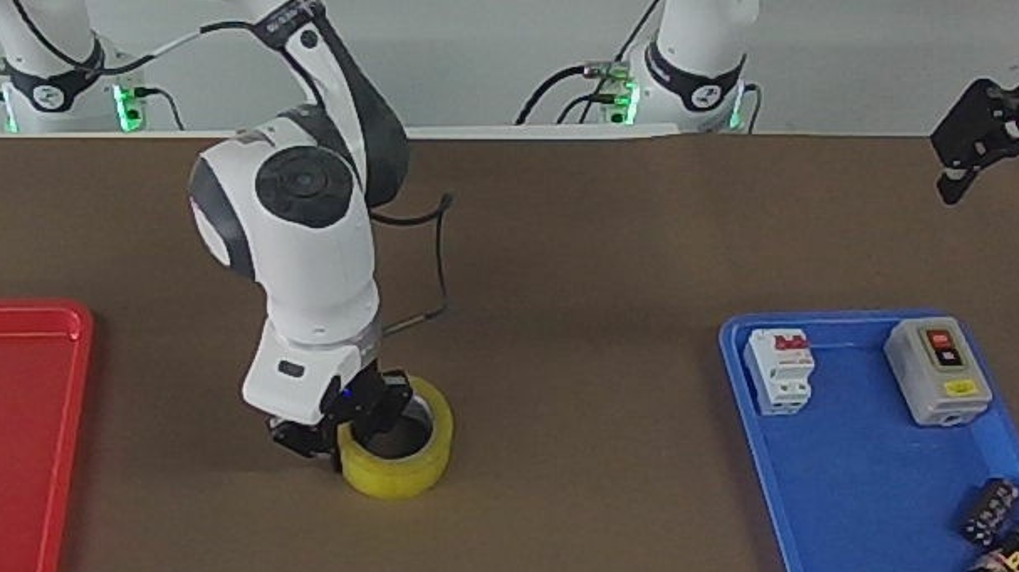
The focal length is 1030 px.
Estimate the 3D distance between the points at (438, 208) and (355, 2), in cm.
79.2
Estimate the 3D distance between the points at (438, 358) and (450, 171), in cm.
26.9
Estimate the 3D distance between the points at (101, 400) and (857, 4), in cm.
157.4
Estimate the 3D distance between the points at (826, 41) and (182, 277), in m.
1.43
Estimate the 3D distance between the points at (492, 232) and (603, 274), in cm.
13.2
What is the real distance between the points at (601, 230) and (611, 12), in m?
0.85
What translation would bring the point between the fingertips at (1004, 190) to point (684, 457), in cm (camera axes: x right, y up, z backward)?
-16.6, -22.4, -23.9
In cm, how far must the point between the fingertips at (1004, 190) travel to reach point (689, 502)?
37.9
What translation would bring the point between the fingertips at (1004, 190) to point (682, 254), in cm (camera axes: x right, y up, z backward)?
-12.4, -1.6, -38.8
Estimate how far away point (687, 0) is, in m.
1.22
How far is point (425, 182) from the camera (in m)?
1.21
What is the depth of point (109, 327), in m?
1.07
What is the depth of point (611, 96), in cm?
144.3
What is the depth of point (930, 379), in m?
1.00
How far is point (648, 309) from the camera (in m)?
1.10
